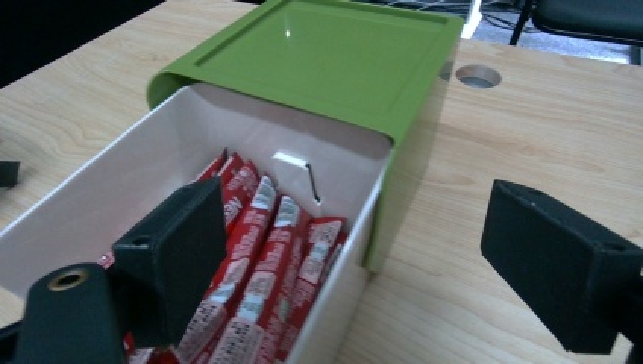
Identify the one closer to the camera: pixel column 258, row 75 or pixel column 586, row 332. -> pixel column 586, row 332
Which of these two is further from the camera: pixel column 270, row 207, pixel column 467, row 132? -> pixel column 467, row 132
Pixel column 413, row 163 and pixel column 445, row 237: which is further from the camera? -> pixel column 445, row 237
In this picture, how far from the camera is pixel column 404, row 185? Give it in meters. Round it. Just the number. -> 0.19
